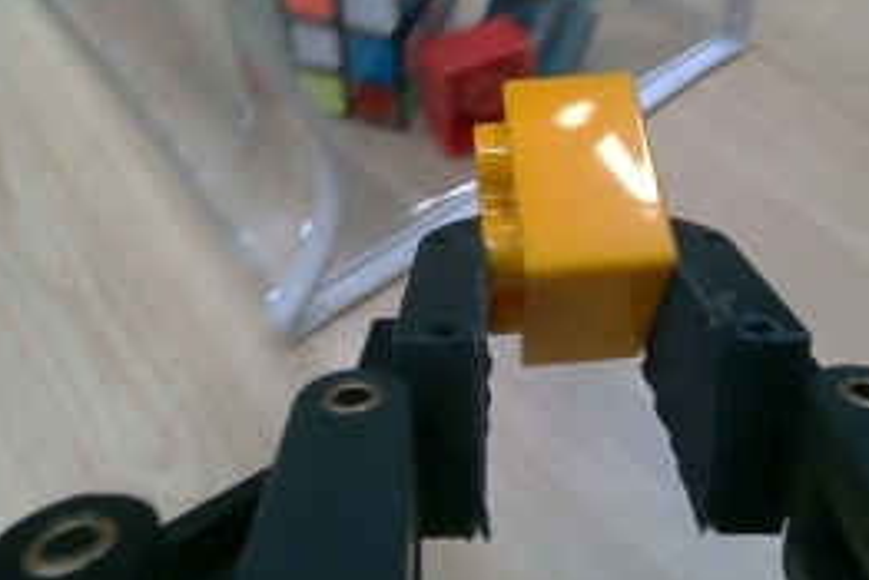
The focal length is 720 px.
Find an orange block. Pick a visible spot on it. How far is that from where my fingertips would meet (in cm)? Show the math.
Where the fingertips would meet: at (567, 268), depth ~ 11.2 cm
Orange block: at (578, 213), depth ~ 9.4 cm
Ahead = object depth - fingertip depth = 9.4 - 11.2 = -1.8 cm
Right of the fingertips ~ 0.0 cm
Down from the fingertips ~ -0.8 cm
Distance = sqrt(ahead**2 + right**2 + down**2) = sqrt((-1.8)**2 + 0.0**2 + (-0.8)**2) = 2.0 cm
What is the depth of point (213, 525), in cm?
6.3
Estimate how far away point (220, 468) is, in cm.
16.6
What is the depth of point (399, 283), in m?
0.20
